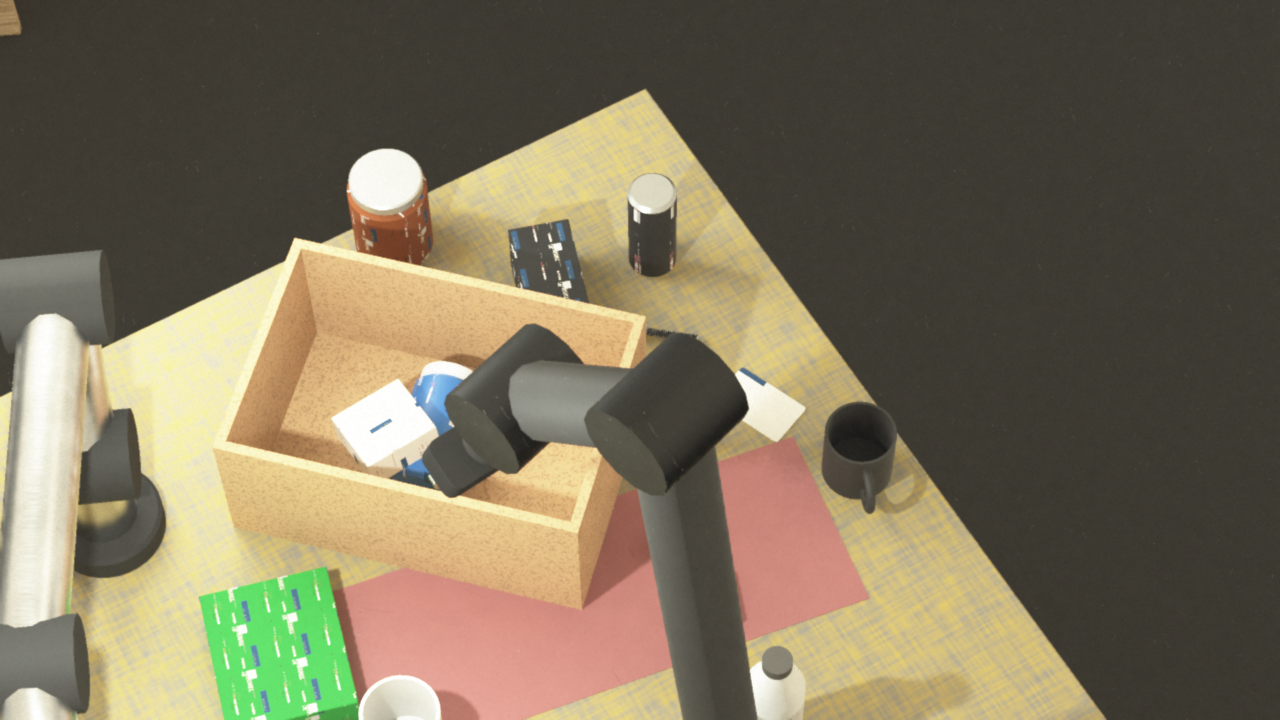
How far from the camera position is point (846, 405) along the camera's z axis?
3.058m

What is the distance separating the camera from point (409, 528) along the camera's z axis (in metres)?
2.965

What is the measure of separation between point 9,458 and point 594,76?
181.1 centimetres

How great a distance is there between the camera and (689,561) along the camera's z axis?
2392 mm

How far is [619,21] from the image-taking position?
14.676 ft

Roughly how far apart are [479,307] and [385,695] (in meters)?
0.427

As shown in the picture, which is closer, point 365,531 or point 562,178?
point 365,531

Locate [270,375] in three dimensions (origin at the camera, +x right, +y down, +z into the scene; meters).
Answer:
(-0.385, 0.016, 3.045)

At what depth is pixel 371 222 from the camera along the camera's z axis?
10.332ft

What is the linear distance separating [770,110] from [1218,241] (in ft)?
2.262

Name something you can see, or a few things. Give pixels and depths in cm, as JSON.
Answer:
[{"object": "bottle", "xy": [778, 686], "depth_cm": 279.8}, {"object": "can", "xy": [652, 224], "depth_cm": 313.8}]

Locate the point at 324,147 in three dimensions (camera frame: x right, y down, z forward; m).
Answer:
(-0.470, -0.317, 4.355)

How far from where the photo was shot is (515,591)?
3.025 metres

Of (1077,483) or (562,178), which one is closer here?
(562,178)

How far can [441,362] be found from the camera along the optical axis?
10.133 feet

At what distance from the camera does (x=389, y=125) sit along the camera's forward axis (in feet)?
14.353

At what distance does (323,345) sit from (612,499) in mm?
376

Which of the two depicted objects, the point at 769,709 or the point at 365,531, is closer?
the point at 769,709
